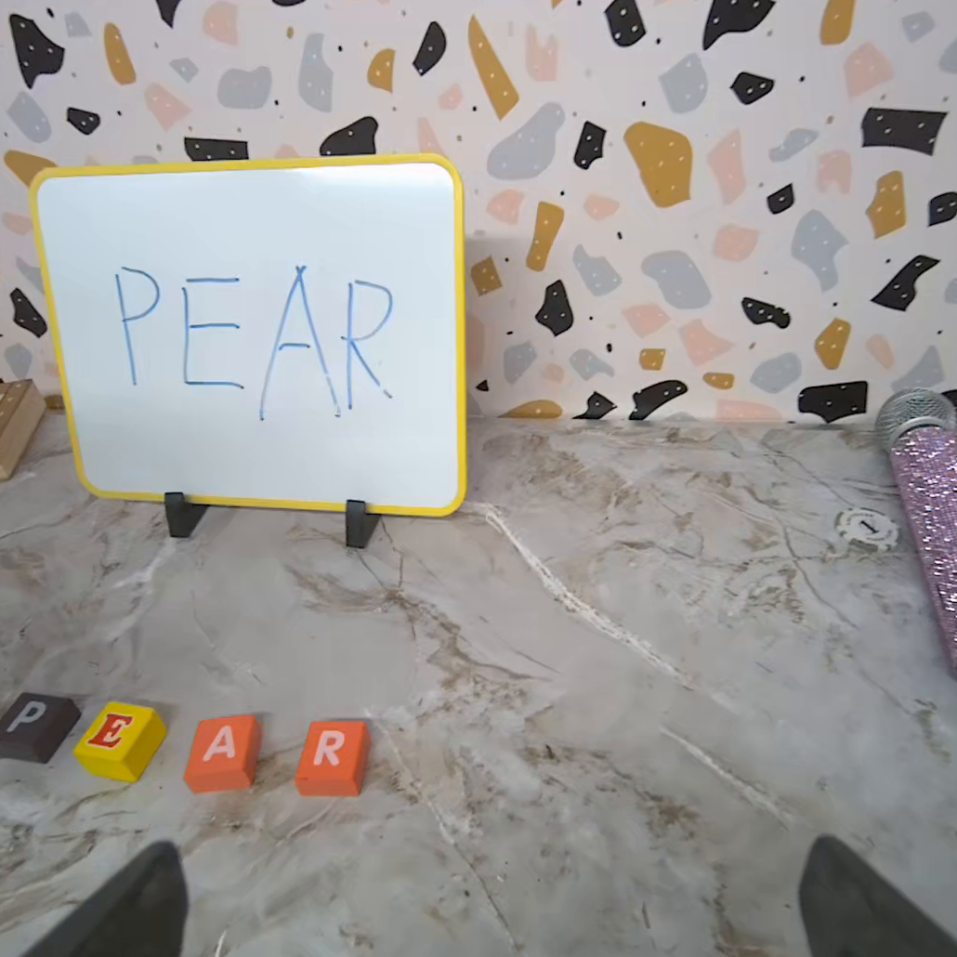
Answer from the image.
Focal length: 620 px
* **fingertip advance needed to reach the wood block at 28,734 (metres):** 0.176
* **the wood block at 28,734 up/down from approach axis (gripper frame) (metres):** 0.151 down
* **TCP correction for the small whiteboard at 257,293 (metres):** 0.161 to the left, 0.026 up
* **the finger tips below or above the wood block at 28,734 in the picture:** below
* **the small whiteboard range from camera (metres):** 0.413
